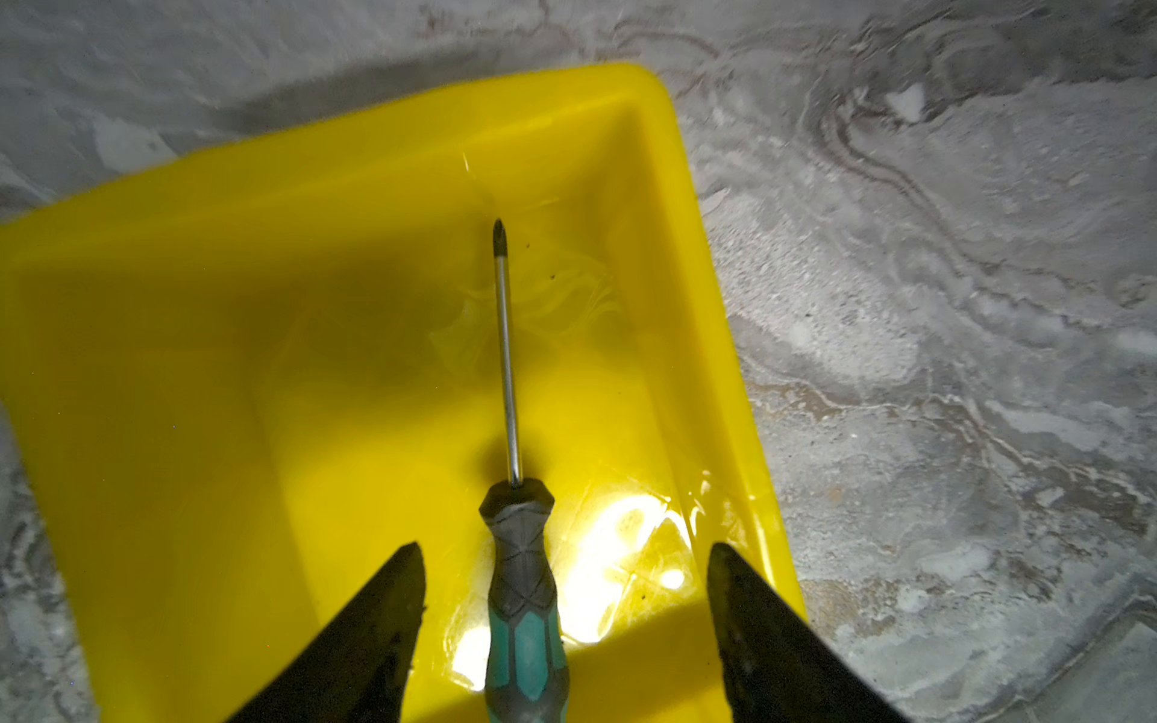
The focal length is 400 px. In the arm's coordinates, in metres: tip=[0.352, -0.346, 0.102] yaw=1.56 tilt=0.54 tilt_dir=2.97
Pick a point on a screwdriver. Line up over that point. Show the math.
Screwdriver: pixel (517, 563)
Where the gripper would land: (551, 494)
Offset right in the picture ≈ -0.013 m
Offset up in the picture ≈ -0.022 m
Picture right, in the arm's axes = (cos(yaw), sin(yaw)) = (cos(1.56), sin(1.56)) = (0.011, 1.000)
Picture up, in the arm's axes = (-sin(yaw), cos(yaw)) = (-1.000, 0.011)
Move = offset right × picture right + offset up × picture up = -0.013 × (0.011, 1.000) + (-0.022) × (-1.000, 0.011) = (0.022, -0.013) m
Target = tip + move = (0.352, -0.346) + (0.022, -0.013) = (0.374, -0.359) m
Distance to move = √(0.022² + (-0.013)²) = 0.026 m
Lined up already (within 0.02 m)? 0.026 ≥ 0.02, so no
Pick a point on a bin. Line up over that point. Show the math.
Bin: pixel (188, 263)
Where the gripper would land: (551, 494)
Offset right in the picture ≈ -0.116 m
Offset up in the picture ≈ 0.077 m
Picture right, in the arm's axes = (cos(yaw), sin(yaw)) = (cos(1.56), sin(1.56)) = (0.011, 1.000)
Picture up, in the arm's axes = (-sin(yaw), cos(yaw)) = (-1.000, 0.011)
Move = offset right × picture right + offset up × picture up = -0.116 × (0.011, 1.000) + 0.077 × (-1.000, 0.011) = (-0.078, -0.115) m
Target = tip + move = (0.352, -0.346) + (-0.078, -0.115) = (0.274, -0.461) m
Distance to move = √((-0.078)² + (-0.115)²) = 0.139 m
Lined up already (within 0.02 m)? 0.139 ≥ 0.02, so no
